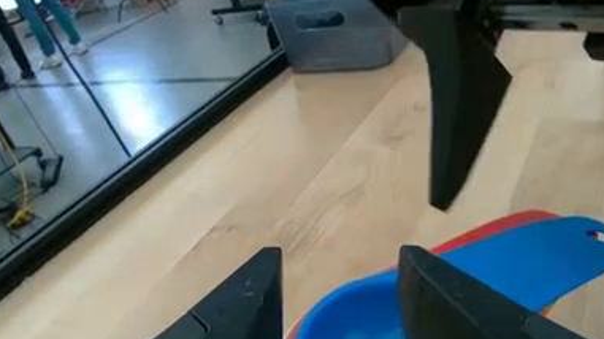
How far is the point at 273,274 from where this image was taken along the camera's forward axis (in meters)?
0.090

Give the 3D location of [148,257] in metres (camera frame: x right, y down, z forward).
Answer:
(-0.109, 0.063, 0.361)

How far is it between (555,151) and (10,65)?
4529 millimetres

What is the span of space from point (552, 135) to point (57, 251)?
378mm

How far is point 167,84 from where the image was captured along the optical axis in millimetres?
3611

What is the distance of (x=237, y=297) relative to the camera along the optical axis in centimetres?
8.0

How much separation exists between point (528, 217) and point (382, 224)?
0.129 metres

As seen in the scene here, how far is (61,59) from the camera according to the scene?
451.1 centimetres

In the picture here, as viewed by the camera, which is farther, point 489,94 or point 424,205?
point 424,205

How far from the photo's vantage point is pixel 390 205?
34.2 centimetres

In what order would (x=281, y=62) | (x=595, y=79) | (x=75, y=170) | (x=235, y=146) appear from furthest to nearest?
(x=75, y=170), (x=281, y=62), (x=235, y=146), (x=595, y=79)

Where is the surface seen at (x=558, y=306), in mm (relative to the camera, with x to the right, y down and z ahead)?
(120, 65, 240)

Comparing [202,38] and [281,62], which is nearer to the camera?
[281,62]

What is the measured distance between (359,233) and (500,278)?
0.151m

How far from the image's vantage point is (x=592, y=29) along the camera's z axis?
191mm

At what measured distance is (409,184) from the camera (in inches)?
14.04

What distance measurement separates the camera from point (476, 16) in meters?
0.212

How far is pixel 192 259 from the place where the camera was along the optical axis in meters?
0.346

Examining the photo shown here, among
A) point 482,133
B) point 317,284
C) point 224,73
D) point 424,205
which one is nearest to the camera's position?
point 482,133

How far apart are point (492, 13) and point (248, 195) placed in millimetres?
236

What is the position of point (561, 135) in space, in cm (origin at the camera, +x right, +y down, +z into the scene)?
(18.2, -2.4, 36.2)

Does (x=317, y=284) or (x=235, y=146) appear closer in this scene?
(x=317, y=284)

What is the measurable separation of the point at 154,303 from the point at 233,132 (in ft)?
0.752
